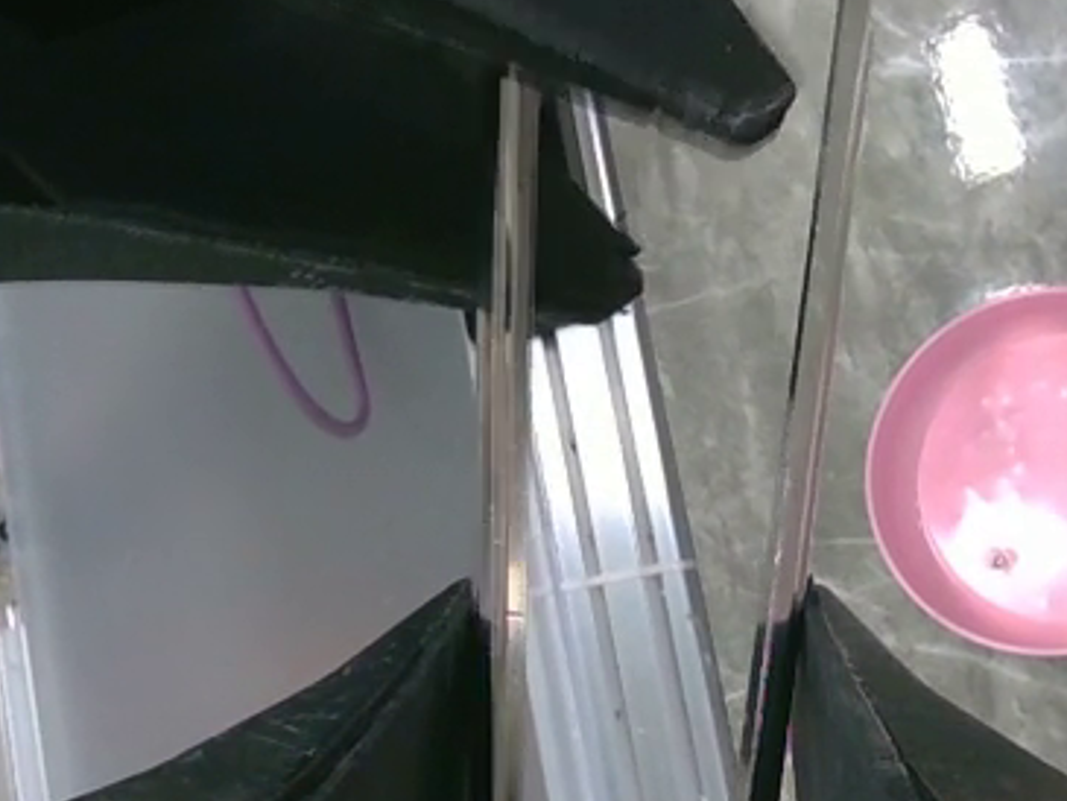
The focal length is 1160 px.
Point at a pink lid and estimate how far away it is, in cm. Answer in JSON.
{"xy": [1056, 460], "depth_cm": 36.2}
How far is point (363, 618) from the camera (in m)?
0.554
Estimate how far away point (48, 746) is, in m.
0.722
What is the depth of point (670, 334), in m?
0.454
